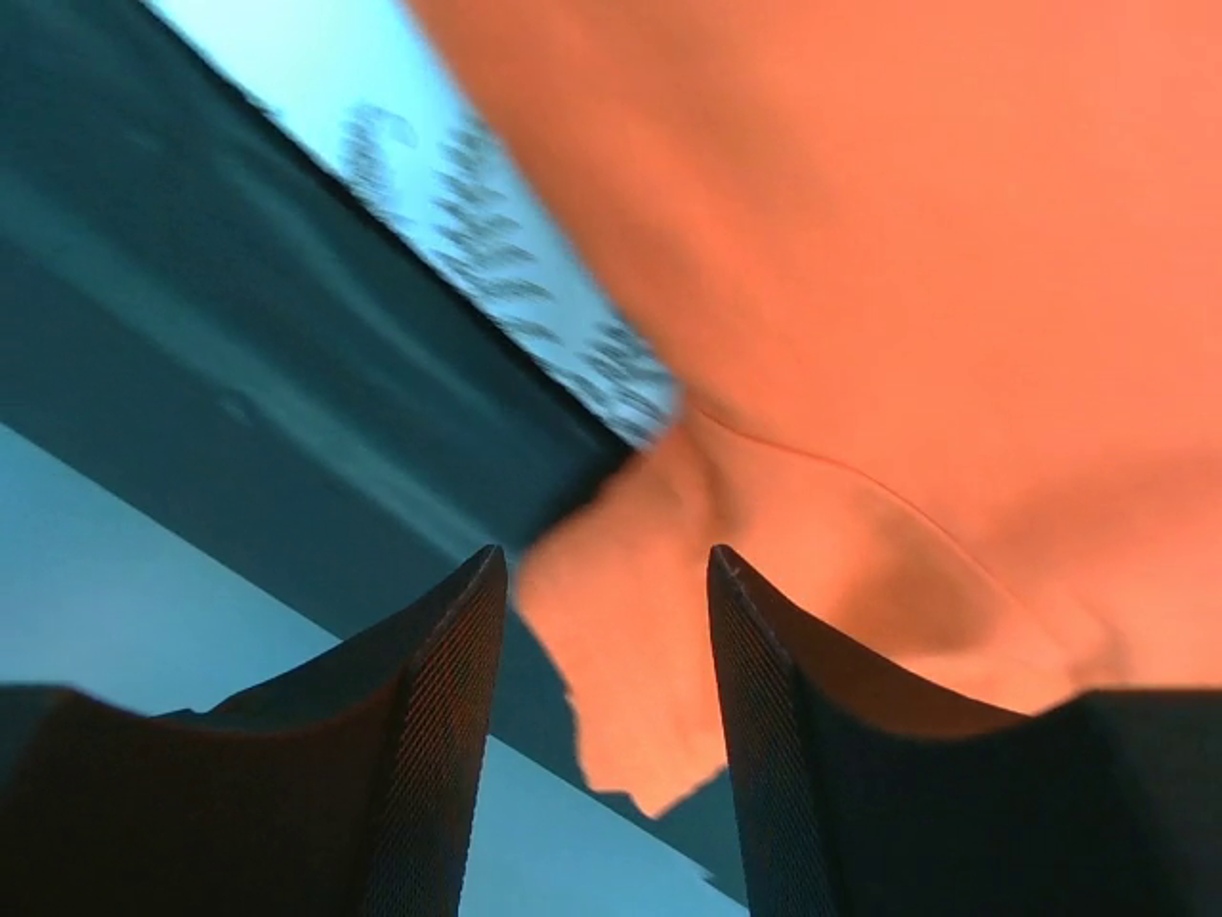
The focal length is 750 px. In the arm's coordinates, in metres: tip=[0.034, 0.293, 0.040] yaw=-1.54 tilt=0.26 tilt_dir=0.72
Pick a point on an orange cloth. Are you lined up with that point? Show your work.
Orange cloth: at (909, 237)
Spot straight below the gripper: (625, 478)
Gap right in the picture ≈ 0.048 m
Gap up in the picture ≈ 0.060 m
Picture right, in the arm's axes = (cos(yaw), sin(yaw)) = (cos(-1.54), sin(-1.54)) = (0.031, -1.000)
Picture up, in the arm's axes = (-sin(yaw), cos(yaw)) = (1.000, 0.031)
Move = gap right × picture right + gap up × picture up = 0.048 × (0.031, -1.000) + 0.060 × (1.000, 0.031) = (0.061, -0.046) m
Goal = tip + move = (0.034, 0.293) + (0.061, -0.046) = (0.095, 0.247) m
Distance to move = √(0.061² + (-0.046)²) = 0.076 m
Lined up (within 0.02 m)? 0.076 ≥ 0.02, so no
